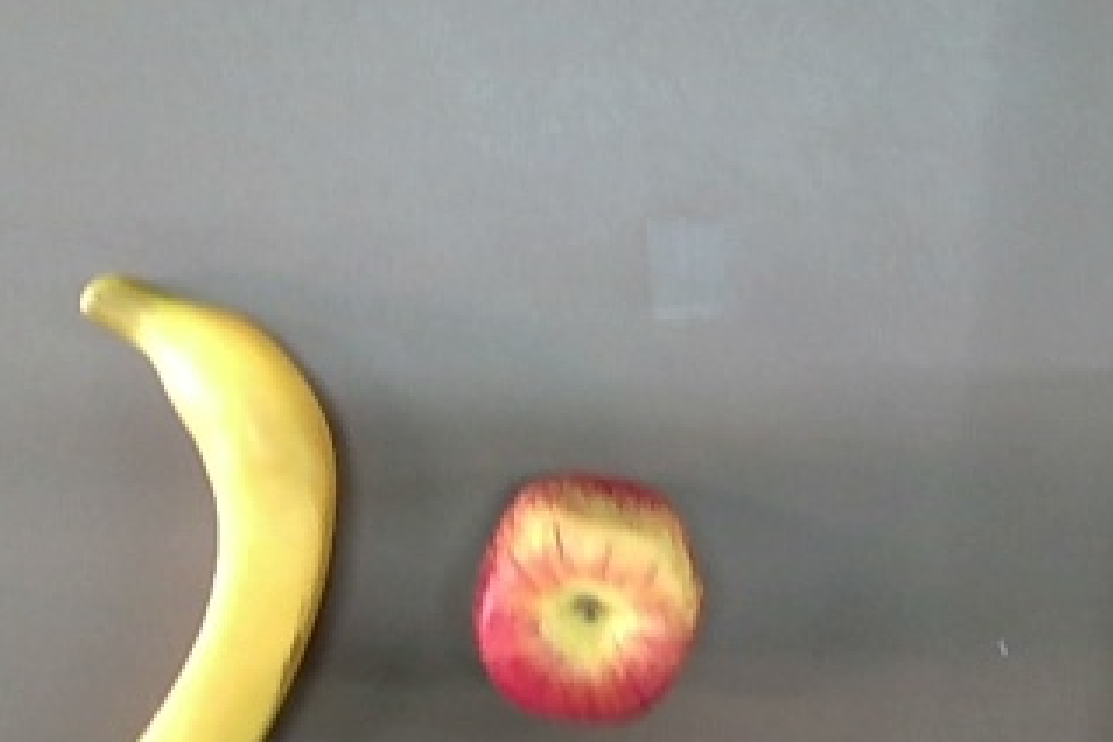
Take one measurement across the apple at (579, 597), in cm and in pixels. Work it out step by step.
Real span ≈ 6.5 cm
Endpoints: (479, 577), (699, 621)
Apparent span = √((699 − 479)² + (621 − 577)²) = 224 px
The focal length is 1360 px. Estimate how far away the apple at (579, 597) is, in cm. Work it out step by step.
Depth = focal length × real span ÷ apparent span = 1360 × 6.5 ÷ 224 = 39.5 cm
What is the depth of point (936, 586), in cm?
44.7
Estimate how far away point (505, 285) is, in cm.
43.1
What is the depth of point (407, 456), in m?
0.440
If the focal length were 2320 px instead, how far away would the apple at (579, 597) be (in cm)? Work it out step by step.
Depth = focal length × real span ÷ apparent span = 2320 × 6.5 ÷ 224 = 67.3 cm
